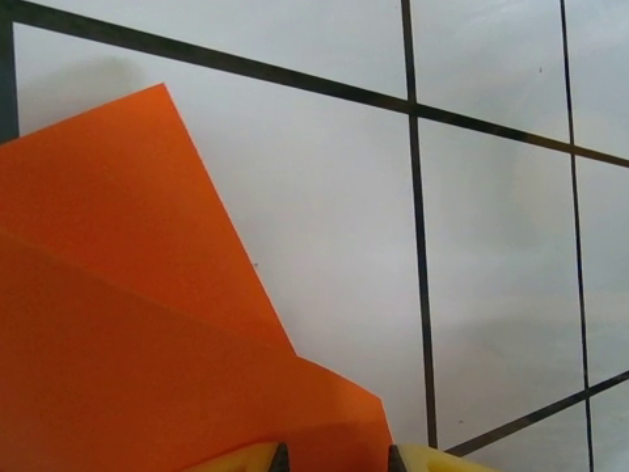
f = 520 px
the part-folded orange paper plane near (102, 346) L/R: Left.
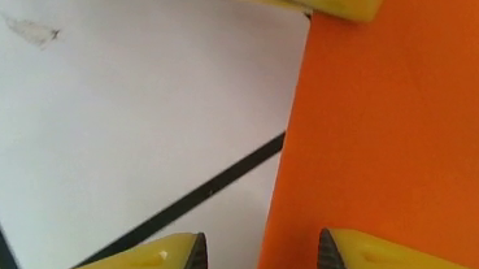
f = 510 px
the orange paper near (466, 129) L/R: Right.
